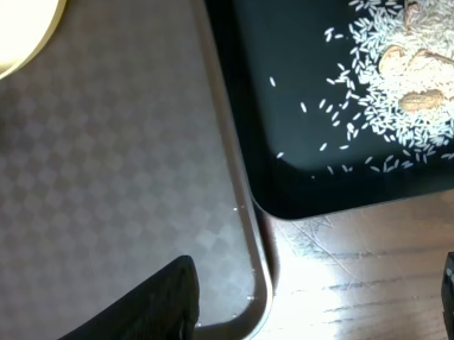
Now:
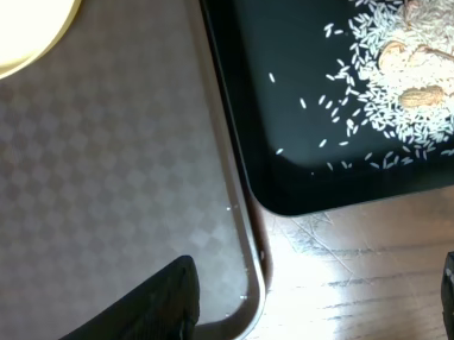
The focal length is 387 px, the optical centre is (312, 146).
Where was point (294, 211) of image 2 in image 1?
[294, 214]
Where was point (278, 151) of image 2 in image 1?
[279, 155]
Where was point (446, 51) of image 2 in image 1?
[446, 55]
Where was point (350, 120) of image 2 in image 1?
[350, 124]
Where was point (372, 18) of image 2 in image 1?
[372, 22]
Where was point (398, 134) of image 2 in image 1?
[398, 138]
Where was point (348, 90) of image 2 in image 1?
[349, 94]
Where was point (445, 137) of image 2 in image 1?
[445, 140]
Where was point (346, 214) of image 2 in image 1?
[346, 218]
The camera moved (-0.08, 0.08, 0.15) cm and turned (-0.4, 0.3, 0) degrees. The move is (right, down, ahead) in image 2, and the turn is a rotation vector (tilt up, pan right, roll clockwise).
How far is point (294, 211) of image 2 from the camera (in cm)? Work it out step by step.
In image 1: (294, 214)
Lens distortion: small
With the camera's turn undone = (294, 214) rotated by (0.4, -0.3, 0) degrees = (292, 211)
Disparity in x = 292 - 294 = -2 px, too small to triangulate
Depth ≈ 24.8 cm
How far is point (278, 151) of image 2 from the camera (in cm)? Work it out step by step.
In image 1: (279, 155)
Lens distortion: small
With the camera's turn undone = (279, 155) rotated by (0.4, -0.3, 0) degrees = (277, 152)
Disparity in x = 277 - 278 = -1 px, too small to triangulate
Depth ≈ 27.3 cm
